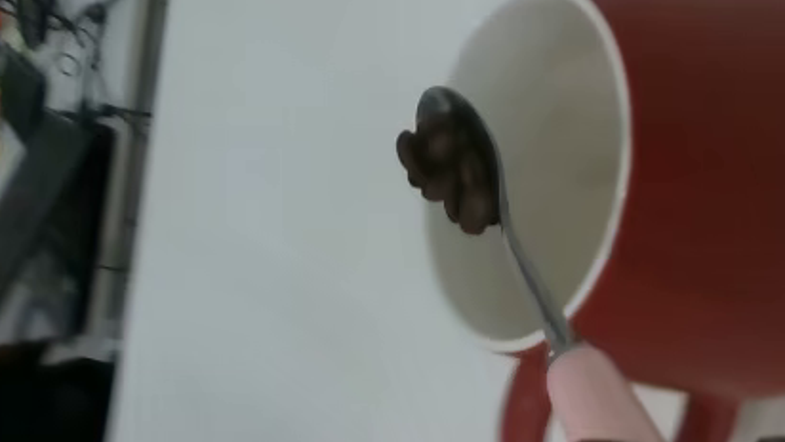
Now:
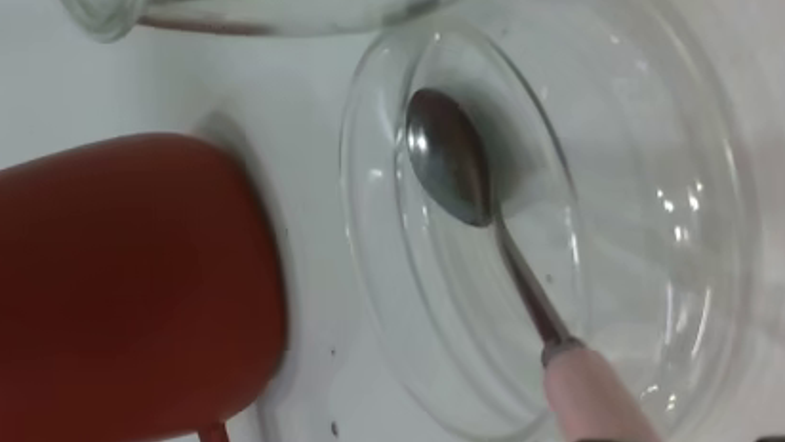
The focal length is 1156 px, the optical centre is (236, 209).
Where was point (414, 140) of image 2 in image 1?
out of view
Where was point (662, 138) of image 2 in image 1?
out of view
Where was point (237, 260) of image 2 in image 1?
out of view
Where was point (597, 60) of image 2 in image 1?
out of view
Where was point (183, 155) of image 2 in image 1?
out of view
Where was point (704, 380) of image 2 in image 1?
out of view
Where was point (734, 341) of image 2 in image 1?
out of view
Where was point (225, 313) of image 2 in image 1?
out of view
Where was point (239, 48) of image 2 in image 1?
out of view
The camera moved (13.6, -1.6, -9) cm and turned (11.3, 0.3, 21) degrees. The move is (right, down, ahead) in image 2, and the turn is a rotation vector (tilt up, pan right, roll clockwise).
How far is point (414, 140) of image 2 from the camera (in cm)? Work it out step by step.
Match in image 1: out of view, so can't triangulate
Depth ≈ 22.4 cm
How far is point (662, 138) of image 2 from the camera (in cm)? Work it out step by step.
Match in image 1: out of view, so can't triangulate
Depth ≈ 17.8 cm
